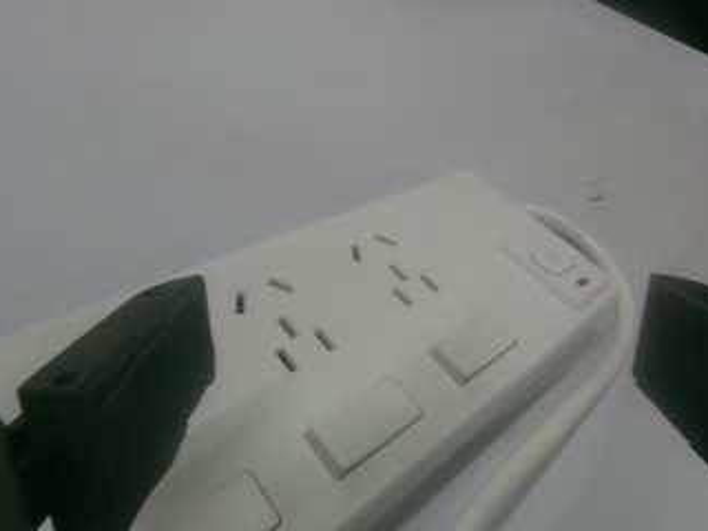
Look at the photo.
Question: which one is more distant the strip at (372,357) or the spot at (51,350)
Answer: It would be the strip at (372,357).

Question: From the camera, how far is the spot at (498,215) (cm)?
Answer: The camera is 19.9 cm from the spot at (498,215).

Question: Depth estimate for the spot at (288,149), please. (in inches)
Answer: The depth is 9.7 in.

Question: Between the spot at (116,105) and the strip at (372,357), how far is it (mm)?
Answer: ~196 mm

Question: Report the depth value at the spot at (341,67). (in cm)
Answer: It's roughly 32.5 cm from the lens.

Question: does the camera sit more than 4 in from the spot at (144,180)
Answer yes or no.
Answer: Yes.

